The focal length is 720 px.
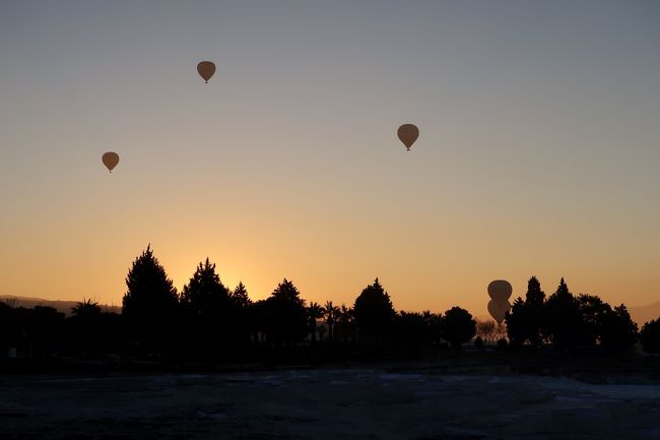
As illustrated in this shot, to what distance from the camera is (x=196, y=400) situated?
33906 millimetres

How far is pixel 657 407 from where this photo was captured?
34.3m

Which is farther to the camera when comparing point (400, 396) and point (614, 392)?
point (614, 392)

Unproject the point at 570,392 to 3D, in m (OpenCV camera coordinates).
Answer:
(14.45, 10.39, 43.50)

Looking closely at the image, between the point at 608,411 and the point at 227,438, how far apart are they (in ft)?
61.1

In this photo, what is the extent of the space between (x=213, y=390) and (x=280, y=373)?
2539 centimetres

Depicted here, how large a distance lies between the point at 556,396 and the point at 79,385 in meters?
27.9

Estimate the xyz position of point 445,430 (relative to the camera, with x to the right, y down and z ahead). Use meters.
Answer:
(4.06, 7.40, 25.45)

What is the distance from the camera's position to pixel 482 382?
51.2 m

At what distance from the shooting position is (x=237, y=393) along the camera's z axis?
1533 inches

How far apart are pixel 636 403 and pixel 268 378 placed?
90.8ft

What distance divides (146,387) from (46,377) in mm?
14776

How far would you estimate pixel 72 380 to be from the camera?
4947cm

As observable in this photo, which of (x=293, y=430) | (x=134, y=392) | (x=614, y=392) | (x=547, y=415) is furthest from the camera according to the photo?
(x=614, y=392)

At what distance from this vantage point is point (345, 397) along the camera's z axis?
38000 millimetres

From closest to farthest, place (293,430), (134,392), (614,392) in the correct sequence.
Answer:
1. (293,430)
2. (134,392)
3. (614,392)

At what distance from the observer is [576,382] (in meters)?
57.9

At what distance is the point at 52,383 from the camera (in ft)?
149

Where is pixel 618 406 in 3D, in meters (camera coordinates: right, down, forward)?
(13.67, 8.84, 34.22)

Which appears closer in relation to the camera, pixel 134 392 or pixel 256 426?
pixel 256 426

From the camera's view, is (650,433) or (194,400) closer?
(650,433)

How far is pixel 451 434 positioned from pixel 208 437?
26.7 feet

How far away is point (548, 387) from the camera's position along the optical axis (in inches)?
1874
